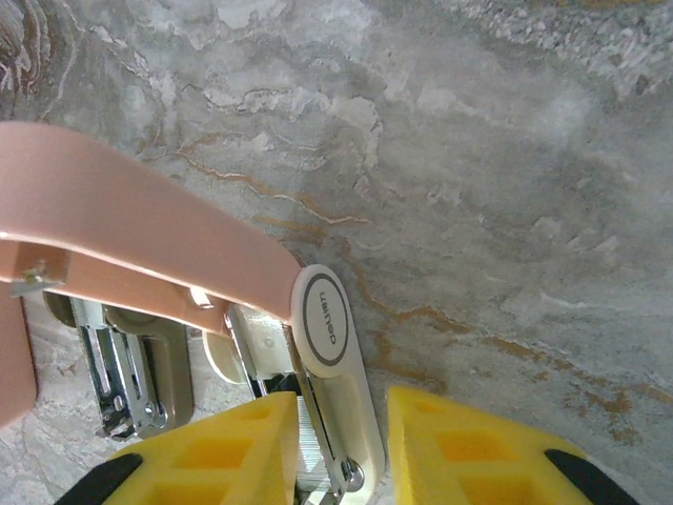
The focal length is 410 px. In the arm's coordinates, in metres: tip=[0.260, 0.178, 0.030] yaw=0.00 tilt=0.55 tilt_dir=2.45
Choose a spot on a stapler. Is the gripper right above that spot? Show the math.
Stapler: pixel (124, 249)
Going straight down, the gripper lands at: (353, 396)
Gap right in the image ≈ -0.010 m
Gap up in the image ≈ 0.040 m
Image right, in the arm's axes = (cos(yaw), sin(yaw)) = (cos(0.00), sin(0.00)) = (1.000, 0.000)
Image up, in the arm's axes = (-sin(yaw), cos(yaw)) = (0.000, 1.000)
Move = gap right · image right + gap up · image up = -0.010 · (1.000, 0.000) + 0.040 · (0.000, 1.000) = (-0.010, 0.040) m
Target = tip + move = (0.260, 0.178) + (-0.010, 0.040) = (0.250, 0.218) m
Length of the move = √((-0.010)² + 0.040²) = 0.041 m
Lined up (within 0.02 m)? 0.041 ≥ 0.02, so no
